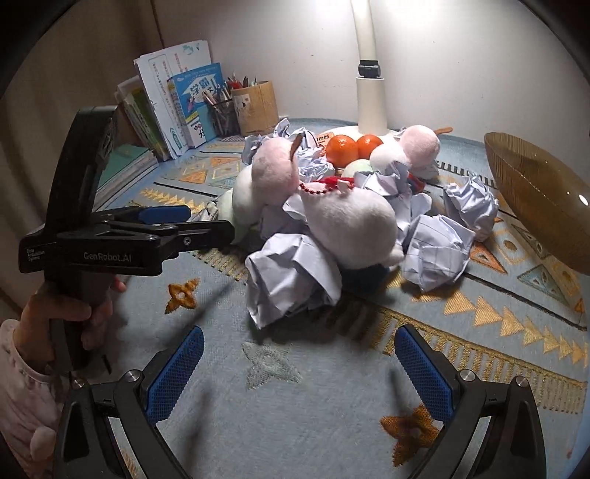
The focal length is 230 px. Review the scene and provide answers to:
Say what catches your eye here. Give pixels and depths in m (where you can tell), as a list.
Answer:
- white plush (354, 224): 0.107 m
- crumpled paper ball (291, 279): 0.122 m
- patterned mat (295, 423): 0.100 m
- amber bowl (538, 199)

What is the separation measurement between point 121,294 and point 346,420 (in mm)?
234

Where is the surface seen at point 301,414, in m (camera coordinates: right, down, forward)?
(0.002, 0.085, 0.103)

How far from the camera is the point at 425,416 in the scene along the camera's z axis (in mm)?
87

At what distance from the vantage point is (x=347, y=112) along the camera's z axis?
37.1 cm

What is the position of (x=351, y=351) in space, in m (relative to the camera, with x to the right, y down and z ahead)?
(0.032, 0.055, 0.125)

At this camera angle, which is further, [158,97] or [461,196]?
[158,97]

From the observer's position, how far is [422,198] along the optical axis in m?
0.153

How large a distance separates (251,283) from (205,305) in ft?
0.200

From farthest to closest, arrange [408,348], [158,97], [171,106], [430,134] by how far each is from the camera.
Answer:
[171,106] > [158,97] > [430,134] > [408,348]

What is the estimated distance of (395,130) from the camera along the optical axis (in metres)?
0.342

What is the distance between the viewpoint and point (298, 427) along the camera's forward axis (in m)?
0.098

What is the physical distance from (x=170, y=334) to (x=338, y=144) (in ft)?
0.778

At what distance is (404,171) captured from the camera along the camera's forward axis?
14.8 centimetres

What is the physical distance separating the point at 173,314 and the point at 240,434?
0.108 m

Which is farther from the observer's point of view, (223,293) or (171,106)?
(171,106)

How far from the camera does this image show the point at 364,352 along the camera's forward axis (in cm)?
12.3

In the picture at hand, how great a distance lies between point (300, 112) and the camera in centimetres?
42.6
